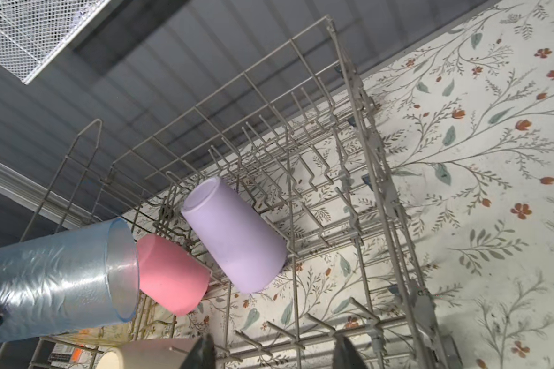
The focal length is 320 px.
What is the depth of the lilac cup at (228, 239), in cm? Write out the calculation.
Physical size ≈ 7.1 cm
Edges: (212, 255), (256, 212)
Size in the image = √((256 - 212)² + (255 - 212)²) = 62 px
Distance from the camera = focal length × physical size / size in the image = 320 × 7.1 / 62 = 36.6 cm
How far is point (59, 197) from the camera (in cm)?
88.2
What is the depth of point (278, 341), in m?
0.402
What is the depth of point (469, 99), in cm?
42.6
